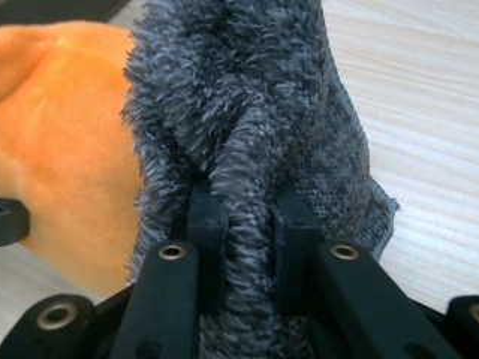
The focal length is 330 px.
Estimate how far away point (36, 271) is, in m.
0.199
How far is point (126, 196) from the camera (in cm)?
11.3
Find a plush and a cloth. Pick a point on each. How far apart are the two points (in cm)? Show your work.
Plush: pixel (59, 135), depth ≈ 11.8 cm
Cloth: pixel (246, 90), depth ≈ 8.4 cm
Gap in the image plane ≈ 6.5 cm
Depth gap = 11.8 - 8.4 = 3.4 cm
Straight-line distance = √(gap in the image plane² + depth gap²) = √(6.5² + 3.4²) = 7.3 cm
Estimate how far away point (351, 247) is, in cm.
7.1
